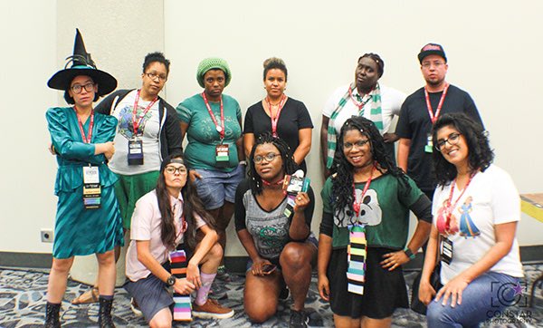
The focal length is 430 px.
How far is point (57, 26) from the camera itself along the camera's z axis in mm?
3545

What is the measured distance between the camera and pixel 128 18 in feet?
11.6

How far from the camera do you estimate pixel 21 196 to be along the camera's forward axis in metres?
4.05

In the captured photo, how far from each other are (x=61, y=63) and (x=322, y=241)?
2544 mm

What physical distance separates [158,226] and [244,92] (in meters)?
1.59

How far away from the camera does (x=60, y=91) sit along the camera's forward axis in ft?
11.8

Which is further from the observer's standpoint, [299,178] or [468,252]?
[299,178]

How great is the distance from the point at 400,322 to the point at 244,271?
60.5 inches

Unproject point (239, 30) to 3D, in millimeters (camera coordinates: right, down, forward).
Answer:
(-287, -1192, 3867)

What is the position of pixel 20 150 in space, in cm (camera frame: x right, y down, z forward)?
(-232, -12, 400)

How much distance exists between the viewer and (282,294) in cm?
321

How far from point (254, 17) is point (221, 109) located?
3.20 ft

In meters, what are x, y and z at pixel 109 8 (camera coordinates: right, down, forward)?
(-1.30, -1.25, 3.48)

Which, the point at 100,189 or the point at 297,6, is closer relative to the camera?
the point at 100,189

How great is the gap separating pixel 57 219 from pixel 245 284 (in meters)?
1.31

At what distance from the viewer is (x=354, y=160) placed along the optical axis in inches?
99.7

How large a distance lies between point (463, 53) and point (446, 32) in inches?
10.0

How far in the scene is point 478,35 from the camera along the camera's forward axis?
3.94 meters

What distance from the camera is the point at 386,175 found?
2.57 metres

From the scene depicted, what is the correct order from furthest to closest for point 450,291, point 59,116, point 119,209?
point 119,209
point 59,116
point 450,291

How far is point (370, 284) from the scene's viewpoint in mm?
2541

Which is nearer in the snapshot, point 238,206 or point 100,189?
point 100,189

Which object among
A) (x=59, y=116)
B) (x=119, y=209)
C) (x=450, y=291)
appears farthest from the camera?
(x=119, y=209)
